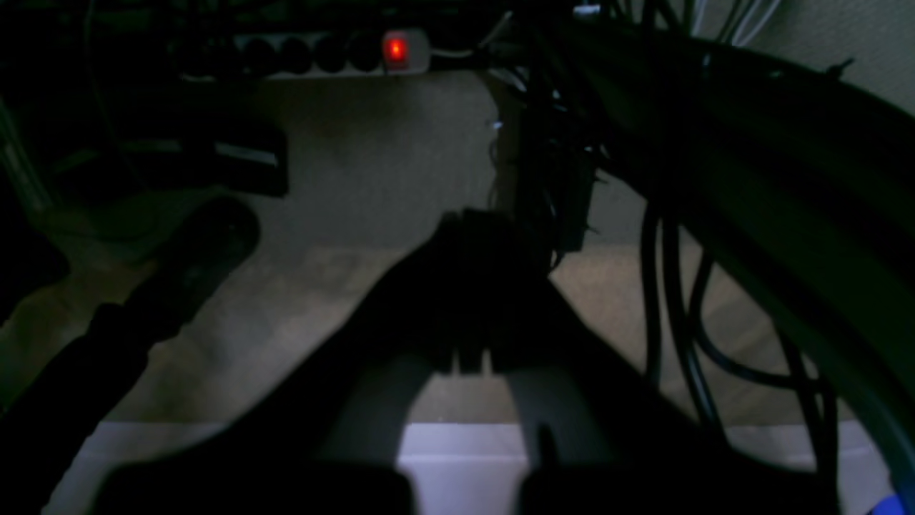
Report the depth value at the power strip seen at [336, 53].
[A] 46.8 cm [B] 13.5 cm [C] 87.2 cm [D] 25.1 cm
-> [A] 46.8 cm
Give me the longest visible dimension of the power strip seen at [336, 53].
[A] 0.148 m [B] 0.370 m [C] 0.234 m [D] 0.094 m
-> [C] 0.234 m
